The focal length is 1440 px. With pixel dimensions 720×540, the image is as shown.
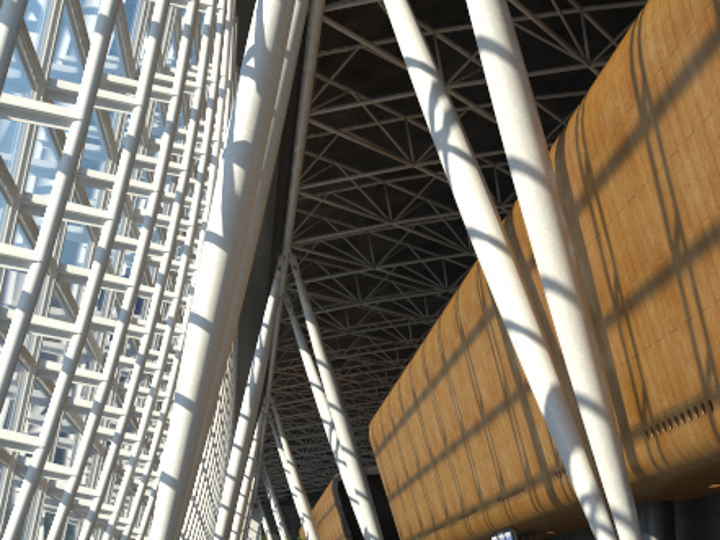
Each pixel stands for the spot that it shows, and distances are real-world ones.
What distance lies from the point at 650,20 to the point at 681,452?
5.62 metres

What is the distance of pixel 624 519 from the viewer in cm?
2083

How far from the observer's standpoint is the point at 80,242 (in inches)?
716

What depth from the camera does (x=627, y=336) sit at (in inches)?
791

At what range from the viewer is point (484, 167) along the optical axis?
54.1 metres

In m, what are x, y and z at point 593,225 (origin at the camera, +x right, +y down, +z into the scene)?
(3.15, -0.54, 20.38)

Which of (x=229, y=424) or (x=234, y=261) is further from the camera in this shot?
(x=229, y=424)

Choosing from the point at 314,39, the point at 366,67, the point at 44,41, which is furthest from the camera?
the point at 366,67

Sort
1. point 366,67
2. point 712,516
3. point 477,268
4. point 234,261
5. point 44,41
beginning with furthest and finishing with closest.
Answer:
point 366,67, point 477,268, point 712,516, point 234,261, point 44,41

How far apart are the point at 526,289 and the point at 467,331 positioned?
621 cm

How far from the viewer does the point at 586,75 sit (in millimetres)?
47671

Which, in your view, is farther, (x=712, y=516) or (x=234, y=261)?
(x=712, y=516)

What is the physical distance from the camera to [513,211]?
24.7 m

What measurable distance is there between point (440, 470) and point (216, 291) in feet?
60.8

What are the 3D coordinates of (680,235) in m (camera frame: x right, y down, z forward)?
(3.68, -0.34, 17.38)

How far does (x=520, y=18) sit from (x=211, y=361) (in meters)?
23.2

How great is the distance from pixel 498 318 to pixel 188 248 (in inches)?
285

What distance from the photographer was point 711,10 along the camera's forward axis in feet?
49.9

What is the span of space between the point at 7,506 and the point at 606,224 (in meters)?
8.83

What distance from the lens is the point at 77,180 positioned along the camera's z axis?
54.7 ft

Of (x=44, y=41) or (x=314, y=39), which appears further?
(x=314, y=39)

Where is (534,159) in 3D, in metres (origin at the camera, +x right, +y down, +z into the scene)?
(2.37, -1.45, 20.72)

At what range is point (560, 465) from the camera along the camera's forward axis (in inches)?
997
